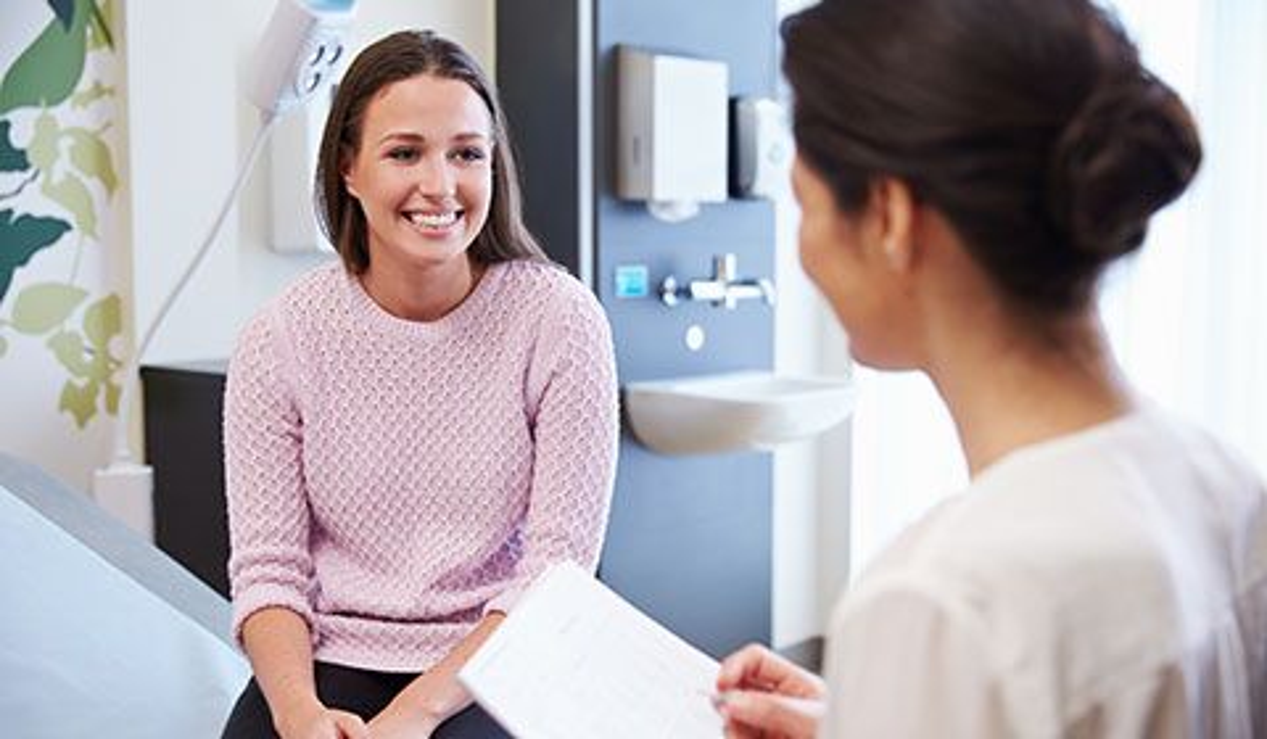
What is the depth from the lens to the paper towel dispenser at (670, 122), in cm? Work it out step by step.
Edges: (671, 54), (670, 221)
Physical span across the view: about 31.9 cm
Apparent span = sqrt((671 - 670)^2 + (221 - 54)^2) = 167 px
Focal length: about 1380 px
Distance from the camera = focal length * physical span / apparent span = 1380 * 31.9 / 167 = 263.6 cm
